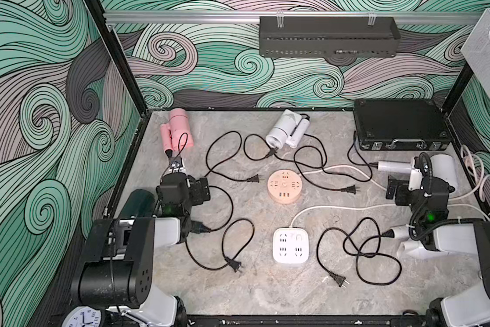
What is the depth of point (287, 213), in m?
0.960
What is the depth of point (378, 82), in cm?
119.0
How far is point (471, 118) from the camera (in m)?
1.128
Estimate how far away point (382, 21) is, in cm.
96.0
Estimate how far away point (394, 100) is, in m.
1.245
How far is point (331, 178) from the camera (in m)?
1.041
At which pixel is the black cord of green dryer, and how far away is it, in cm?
(234, 264), 84.5 cm
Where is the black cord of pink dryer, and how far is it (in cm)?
(175, 158), 84.5 cm
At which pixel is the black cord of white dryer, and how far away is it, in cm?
(347, 189), 99.5 cm
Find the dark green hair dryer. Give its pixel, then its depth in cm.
(140, 203), 92.4 cm
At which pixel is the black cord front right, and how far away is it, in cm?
(390, 234), 88.7 cm
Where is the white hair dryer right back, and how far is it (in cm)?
(444, 166), 99.6 cm
